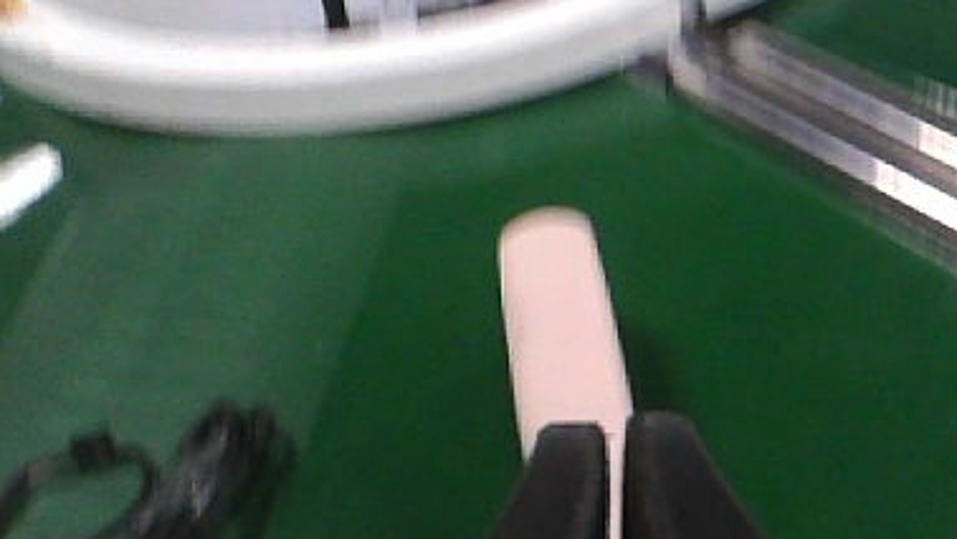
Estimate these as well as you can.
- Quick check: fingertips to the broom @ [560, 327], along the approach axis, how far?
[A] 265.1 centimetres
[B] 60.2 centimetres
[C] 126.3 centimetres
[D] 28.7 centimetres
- D
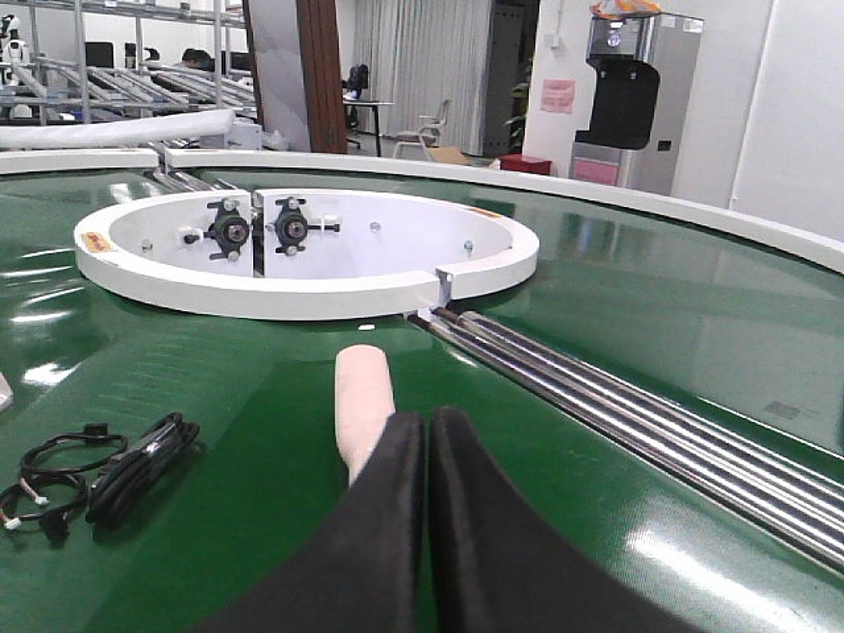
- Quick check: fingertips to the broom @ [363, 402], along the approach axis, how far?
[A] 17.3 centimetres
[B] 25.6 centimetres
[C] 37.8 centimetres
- B
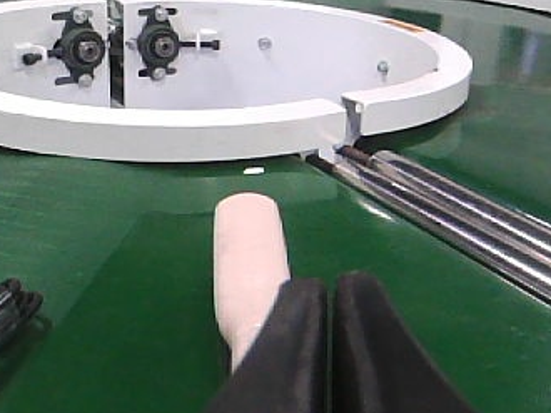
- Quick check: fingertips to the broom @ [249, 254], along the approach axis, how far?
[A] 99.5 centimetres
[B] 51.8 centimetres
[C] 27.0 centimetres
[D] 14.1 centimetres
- C
